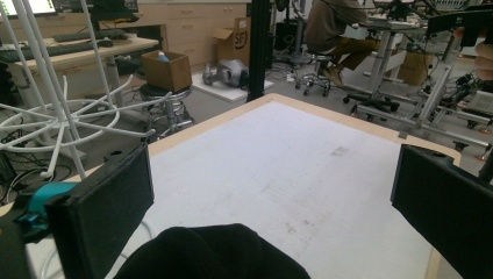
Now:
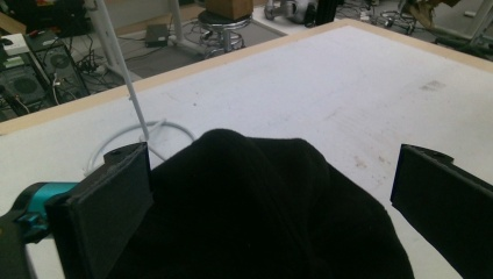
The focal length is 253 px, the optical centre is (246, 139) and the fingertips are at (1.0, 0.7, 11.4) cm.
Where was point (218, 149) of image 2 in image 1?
[174, 251]
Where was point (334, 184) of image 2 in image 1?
[266, 258]
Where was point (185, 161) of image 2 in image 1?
[146, 260]
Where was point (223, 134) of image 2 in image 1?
[176, 232]
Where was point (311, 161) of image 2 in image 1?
[246, 246]
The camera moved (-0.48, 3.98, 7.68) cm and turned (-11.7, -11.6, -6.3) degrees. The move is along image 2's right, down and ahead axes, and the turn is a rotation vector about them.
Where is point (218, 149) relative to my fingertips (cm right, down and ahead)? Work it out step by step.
Same point in image 1: (174, 251)
Lens distortion: small
Corrected for the turn = (174, 251) rotated by (11.7, 11.6, 6.3) degrees = (222, 186)
Shift in y = 186 - 149 = 37 px
Pixels from centre = 186 - 139 = 47 px
Depth = (focal length * move down - pixels from centre * move ahead) / shift = (253 * 3.98 - 47 * 7.68) / 37 = (1006.94 - 360.96) / 37 = 645.98 / 37 = 17.5 cm
Right of the camera = (x - centre x) * depth / focal length = (218 - 246) * 17.5 / 253 = -1.9 cm
Down from the camera = (y - centre y) * depth / focal length = (149 - 139) * 17.5 / 253 = 0.7 cm
Offset = (right, down, depth) - fingertips = (-1.9, 0.7, 17.5) - (1.0, 0.7, 11.4) = (-2.9, 0.0, 6.1) cm
Would the fingertips close on that exact spot? no
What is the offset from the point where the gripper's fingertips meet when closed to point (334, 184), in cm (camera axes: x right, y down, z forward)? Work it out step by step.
Same point in image 1: (266, 258)
Lens distortion: small
Corrected for the turn = (266, 258) rotated by (11.7, 11.6, 6.3) degrees = (306, 206)
Shift in x = 306 - 334 = -28 px
Pixels from centre = 306 - 246 = 60 px
Depth = (focal length * move right - pixels from centre * move ahead) / shift = (253 * (-0.48) - 60 * 7.68) / (-28) = (-121.44 - 460.8) / (-28) = -582.24 / (-28) = 20.8 cm
Right of the camera = (x - centre x) * depth / focal length = (334 - 246) * 20.8 / 253 = 7.2 cm
Down from the camera = (y - centre y) * depth / focal length = (184 - 139) * 20.8 / 253 = 3.7 cm
Offset = (right, down, depth) - fingertips = (7.2, 3.7, 20.8) - (1.0, 0.7, 11.4) = (6.2, 3.0, 9.4) cm
Would the fingertips close on that exact spot? no
